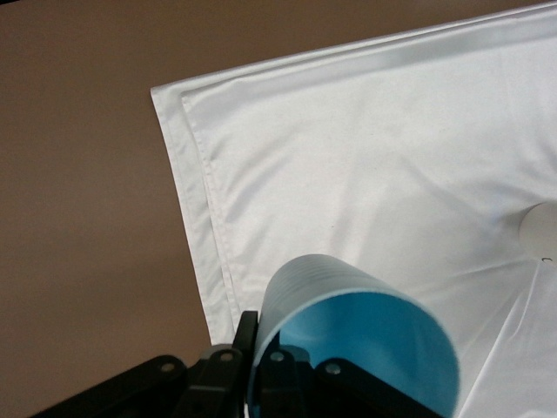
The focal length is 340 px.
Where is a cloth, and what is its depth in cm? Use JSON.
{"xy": [395, 156], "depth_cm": 47.7}
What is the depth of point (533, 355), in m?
0.51
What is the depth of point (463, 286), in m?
0.50
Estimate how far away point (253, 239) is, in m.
0.50
